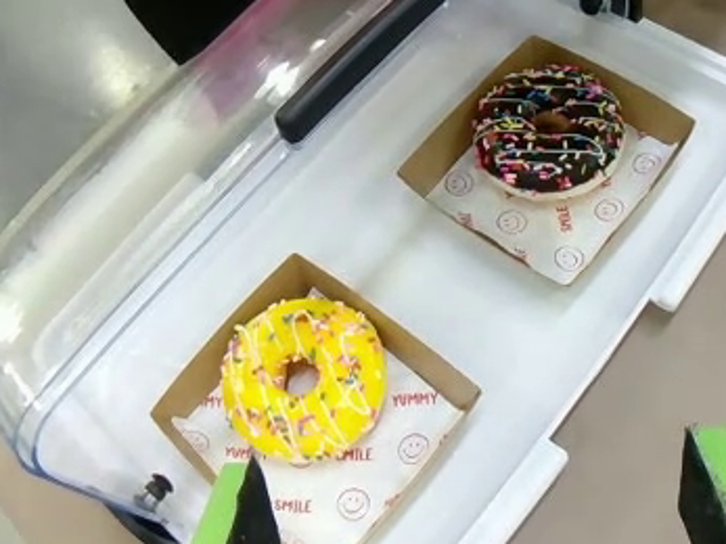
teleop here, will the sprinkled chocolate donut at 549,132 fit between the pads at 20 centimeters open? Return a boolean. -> True
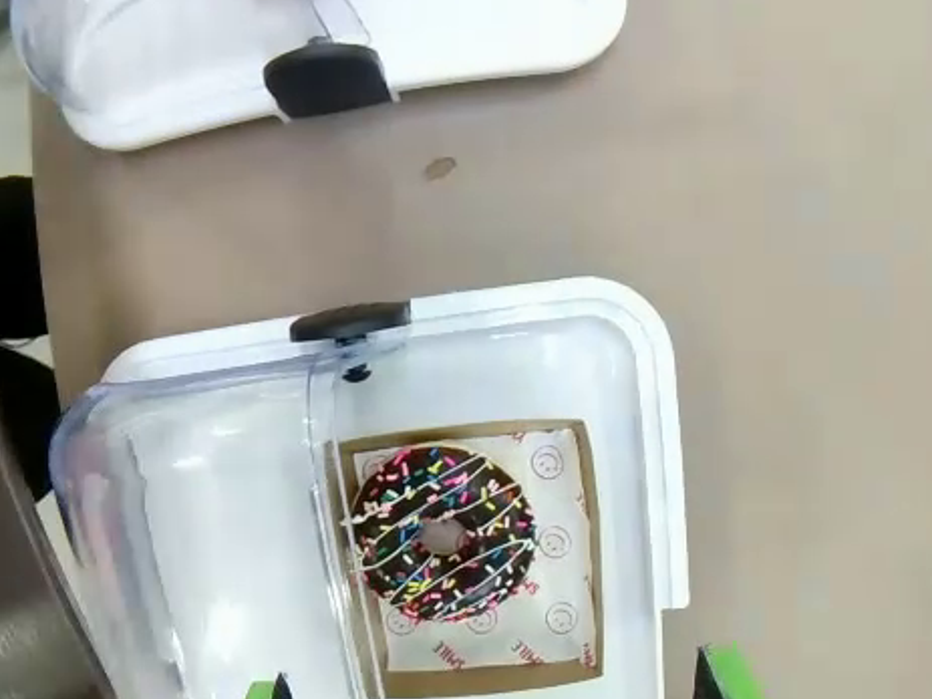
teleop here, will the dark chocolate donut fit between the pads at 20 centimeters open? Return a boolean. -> True
